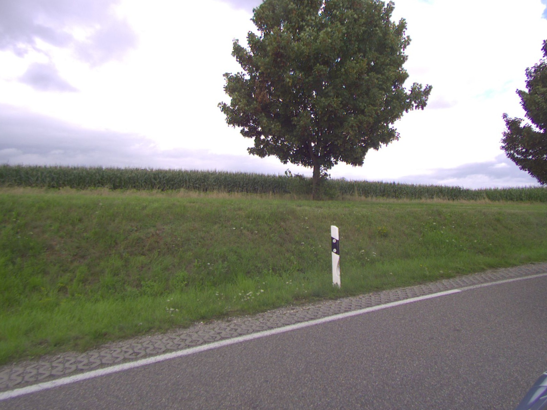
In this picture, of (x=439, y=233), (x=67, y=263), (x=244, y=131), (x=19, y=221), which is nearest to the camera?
(x=67, y=263)

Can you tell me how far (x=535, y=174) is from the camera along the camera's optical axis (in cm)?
2419

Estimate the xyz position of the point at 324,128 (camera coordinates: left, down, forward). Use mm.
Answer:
(-2350, -3448, 16240)

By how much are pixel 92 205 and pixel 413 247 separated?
25.6 ft

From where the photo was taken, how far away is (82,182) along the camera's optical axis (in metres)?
23.1

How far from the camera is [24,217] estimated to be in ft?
21.0

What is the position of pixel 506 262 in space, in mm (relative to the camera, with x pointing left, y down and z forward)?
(-5359, 1273, 8025)

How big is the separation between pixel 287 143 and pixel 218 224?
30.6 feet

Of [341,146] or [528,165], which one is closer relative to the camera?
[341,146]

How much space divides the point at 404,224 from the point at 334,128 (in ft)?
21.9

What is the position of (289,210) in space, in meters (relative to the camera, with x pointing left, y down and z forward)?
(-0.43, 0.13, 9.27)

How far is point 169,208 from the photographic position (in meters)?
8.00

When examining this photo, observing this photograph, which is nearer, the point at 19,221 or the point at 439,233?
the point at 19,221

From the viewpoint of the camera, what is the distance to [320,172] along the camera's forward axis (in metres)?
17.2

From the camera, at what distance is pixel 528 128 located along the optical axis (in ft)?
73.3

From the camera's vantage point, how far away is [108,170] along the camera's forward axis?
25.5 metres

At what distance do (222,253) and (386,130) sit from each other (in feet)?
39.0

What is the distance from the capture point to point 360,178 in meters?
35.0

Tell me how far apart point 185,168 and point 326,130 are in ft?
53.5

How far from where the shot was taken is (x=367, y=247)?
8794 mm

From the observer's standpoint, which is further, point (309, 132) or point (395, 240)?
point (309, 132)

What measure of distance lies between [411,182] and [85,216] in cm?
3550

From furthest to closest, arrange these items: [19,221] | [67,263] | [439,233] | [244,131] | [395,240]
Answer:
[244,131] > [439,233] > [395,240] > [19,221] > [67,263]
